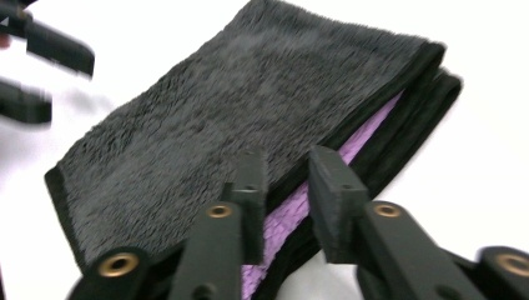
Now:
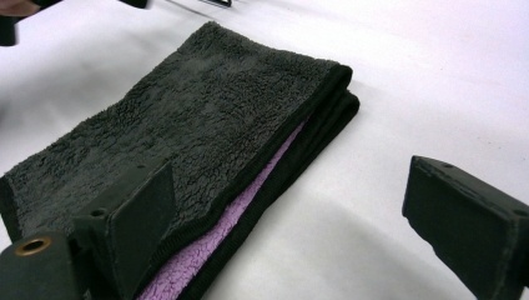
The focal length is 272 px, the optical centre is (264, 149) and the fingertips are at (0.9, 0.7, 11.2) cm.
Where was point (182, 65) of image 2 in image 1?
[231, 41]
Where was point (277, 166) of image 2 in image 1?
[357, 158]
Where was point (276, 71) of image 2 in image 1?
[343, 47]
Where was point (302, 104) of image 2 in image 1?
[384, 85]
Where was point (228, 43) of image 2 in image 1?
[282, 15]
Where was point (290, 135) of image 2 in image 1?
[370, 119]
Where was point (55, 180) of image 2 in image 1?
[102, 167]
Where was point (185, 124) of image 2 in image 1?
[238, 105]
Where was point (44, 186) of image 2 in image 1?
[92, 174]
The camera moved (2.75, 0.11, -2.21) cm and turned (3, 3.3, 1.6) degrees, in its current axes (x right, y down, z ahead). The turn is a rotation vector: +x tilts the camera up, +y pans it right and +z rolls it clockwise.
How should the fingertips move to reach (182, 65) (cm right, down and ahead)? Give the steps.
In image 1: (231, 41)
Lens distortion: small
Without the rotation = (231, 41) rotated by (-3, -3.3, -1.6) degrees = (213, 57)
Disparity in x = 213 - 182 = 31 px
Pixels from centre = 213 - 264 = -51 px
Depth = (focal length × move right - pixels from centre × move ahead) / disparity = (272 × 2.75 - (-51) × (-2.21)) / 31 = (748 - 112.71) / 31 = 635.29 / 31 = 20.5 cm
Right of the camera = (x - centre x) × depth / focal length = (182 - 264) × 20.5 / 272 = -6.2 cm
Down from the camera = (y - centre y) × depth / focal length = (65 - 149) × 20.5 / 272 = -6.3 cm
From the fingertips = (right, down, depth) - fingertips = (-6.2, -6.3, 20.5) - (0.9, 0.7, 11.2) = (-7.1, -7.0, 9.3) cm
Between the fingers? no
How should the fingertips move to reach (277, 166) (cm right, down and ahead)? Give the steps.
In image 1: (357, 158)
Lens distortion: small
Without the rotation = (357, 158) rotated by (-3, -3.3, -1.6) degrees = (340, 170)
Disparity in x = 340 - 277 = 63 px
Pixels from centre = 340 - 264 = 76 px
Depth = (focal length × move right - pixels from centre × move ahead) / disparity = (272 × 2.75 - 76 × (-2.21)) / 63 = (748 - (-167.96)) / 63 = 915.96 / 63 = 14.5 cm
Right of the camera = (x - centre x) × depth / focal length = (277 - 264) × 14.5 / 272 = 0.7 cm
Down from the camera = (y - centre y) × depth / focal length = (166 - 149) × 14.5 / 272 = 0.9 cm
From the fingertips = (right, down, depth) - fingertips = (0.7, 0.9, 14.5) - (0.9, 0.7, 11.2) = (-0.2, 0.2, 3.3) cm
Between the fingers? no
